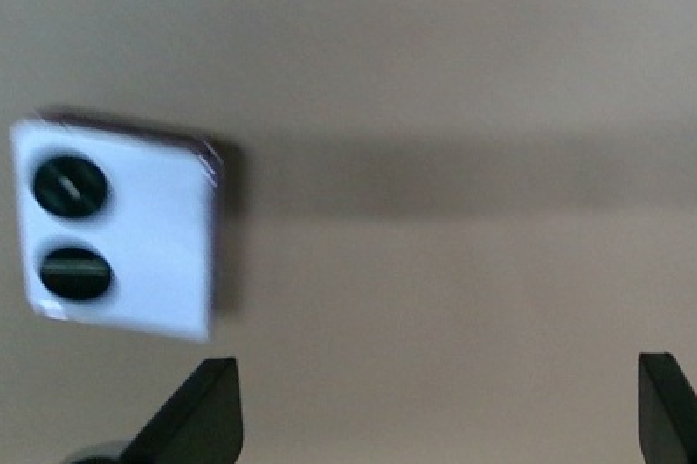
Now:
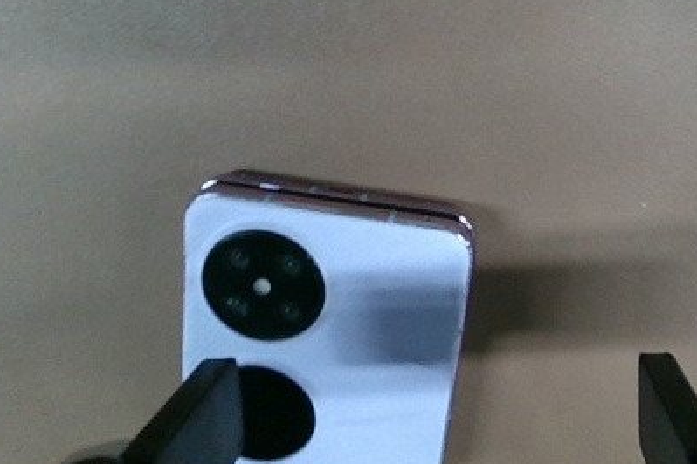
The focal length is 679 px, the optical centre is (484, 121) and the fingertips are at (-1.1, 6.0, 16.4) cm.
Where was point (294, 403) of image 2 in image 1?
[97, 266]
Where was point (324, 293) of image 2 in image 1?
[110, 194]
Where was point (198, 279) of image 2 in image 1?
[29, 183]
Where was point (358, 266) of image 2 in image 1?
[133, 176]
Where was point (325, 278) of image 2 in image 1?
[112, 184]
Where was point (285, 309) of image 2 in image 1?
[86, 204]
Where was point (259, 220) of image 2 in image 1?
[67, 145]
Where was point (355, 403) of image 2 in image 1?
[140, 266]
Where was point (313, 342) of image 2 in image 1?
[106, 226]
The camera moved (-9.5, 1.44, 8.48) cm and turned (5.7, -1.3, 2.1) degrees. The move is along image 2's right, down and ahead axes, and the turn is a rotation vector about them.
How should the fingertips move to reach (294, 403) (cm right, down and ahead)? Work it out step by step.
In image 1: (97, 266)
Lens distortion: small
Corrected for the turn = (97, 266) rotated by (-5.7, 1.3, -2.1) degrees = (114, 350)
Shift in x = 114 - 294 = -180 px
Pixels from centre = 114 - 484 = -370 px
Depth = (focal length * move right - pixels from centre * move ahead) / shift = (679 * (-9.5) - (-370) * 8.48) / (-180) = (-6450.5 - (-3137.6)) / (-180) = -3312.9 / (-180) = 18.4 cm
Right of the camera = (x - centre x) * depth / focal length = (294 - 484) * 18.4 / 679 = -5.1 cm
Down from the camera = (y - centre y) * depth / focal length = (403 - 121) * 18.4 / 679 = 7.6 cm
From the fingertips = (right, down, depth) - fingertips = (-5.1, 7.6, 18.4) - (-1.1, 6.0, 16.4) = (-4.0, 1.6, 2.0) cm
Would closing now pinch that exact spot? no
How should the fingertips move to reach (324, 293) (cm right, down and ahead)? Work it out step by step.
In image 1: (110, 194)
Lens distortion: small
Corrected for the turn = (110, 194) rotated by (-5.7, 1.3, -2.1) degrees = (128, 276)
Shift in x = 128 - 324 = -196 px
Pixels from centre = 128 - 484 = -356 px
Depth = (focal length * move right - pixels from centre * move ahead) / shift = (679 * (-9.5) - (-356) * 8.48) / (-196) = (-6450.5 - (-3018.88)) / (-196) = -3431.62 / (-196) = 17.5 cm
Right of the camera = (x - centre x) * depth / focal length = (324 - 484) * 17.5 / 679 = -4.1 cm
Down from the camera = (y - centre y) * depth / focal length = (293 - 121) * 17.5 / 679 = 4.4 cm
From the fingertips = (right, down, depth) - fingertips = (-4.1, 4.4, 17.5) - (-1.1, 6.0, 16.4) = (-3.0, -1.6, 1.1) cm
Would closing now pinch that exact spot? maybe
